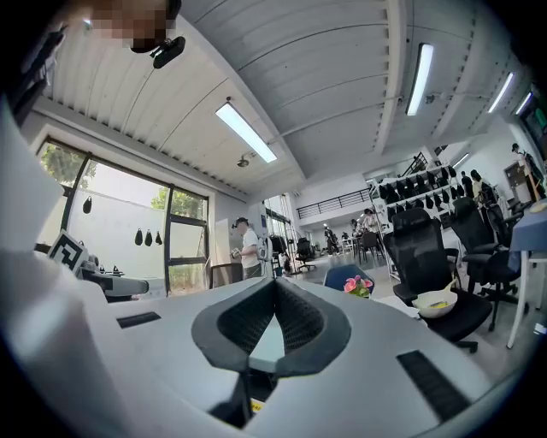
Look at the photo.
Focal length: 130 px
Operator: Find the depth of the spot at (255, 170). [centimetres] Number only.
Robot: 297.1
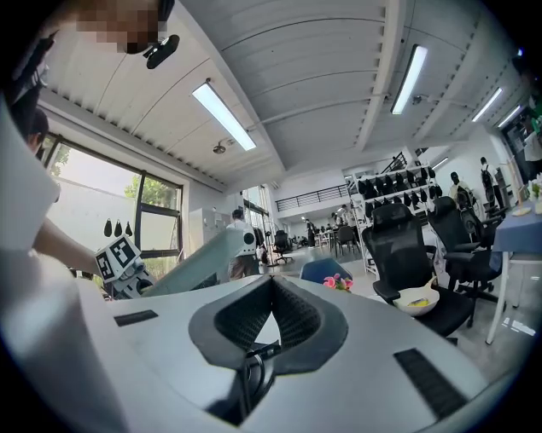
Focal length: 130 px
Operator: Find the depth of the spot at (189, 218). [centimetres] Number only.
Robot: 242.9
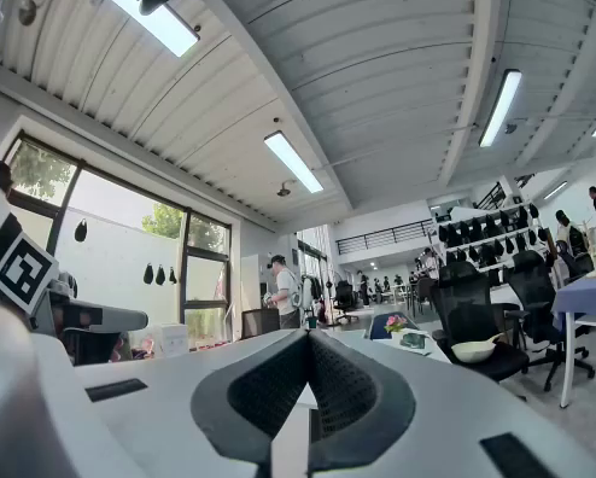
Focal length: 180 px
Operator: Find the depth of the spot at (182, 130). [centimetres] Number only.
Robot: 177.3
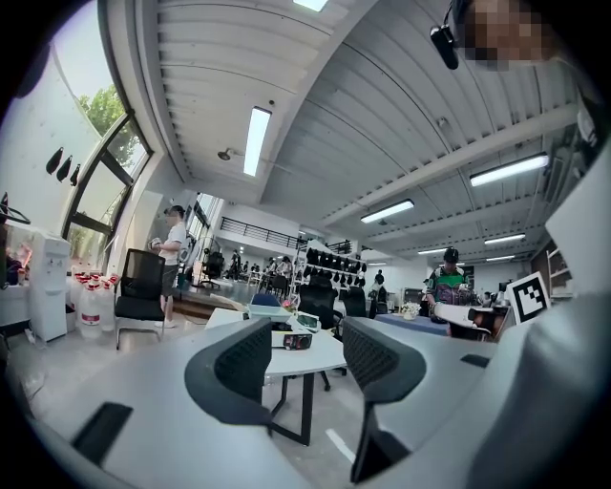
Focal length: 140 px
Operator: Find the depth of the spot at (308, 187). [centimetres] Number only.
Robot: 291.2
